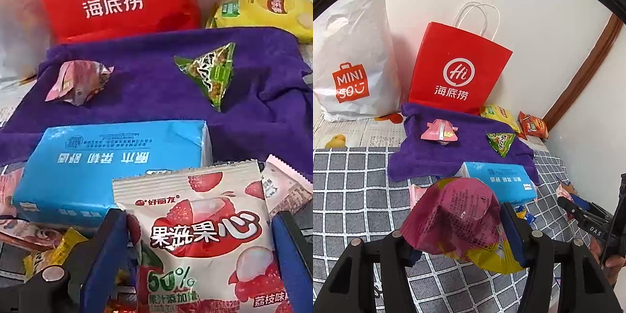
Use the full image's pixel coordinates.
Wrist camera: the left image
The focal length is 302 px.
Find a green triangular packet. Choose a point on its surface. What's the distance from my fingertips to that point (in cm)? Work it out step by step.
Where the fingertips would meet: at (202, 222), depth ~ 12.9 cm
Green triangular packet: at (211, 70), depth ~ 31.3 cm
Ahead = object depth - fingertip depth = 31.3 - 12.9 = 18.4 cm
Right of the fingertips ~ 1.1 cm
Down from the fingertips ~ -10.9 cm
Distance = sqrt(ahead**2 + right**2 + down**2) = sqrt(18.4**2 + 1.1**2 + (-10.9)**2) = 21.4 cm
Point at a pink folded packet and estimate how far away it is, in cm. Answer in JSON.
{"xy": [77, 85], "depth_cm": 33.3}
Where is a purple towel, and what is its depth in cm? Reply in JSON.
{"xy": [155, 95], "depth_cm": 35.9}
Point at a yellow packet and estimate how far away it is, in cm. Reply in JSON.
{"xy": [267, 15], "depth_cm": 41.1}
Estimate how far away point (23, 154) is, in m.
0.301
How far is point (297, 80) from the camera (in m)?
0.273
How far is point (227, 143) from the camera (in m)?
0.263
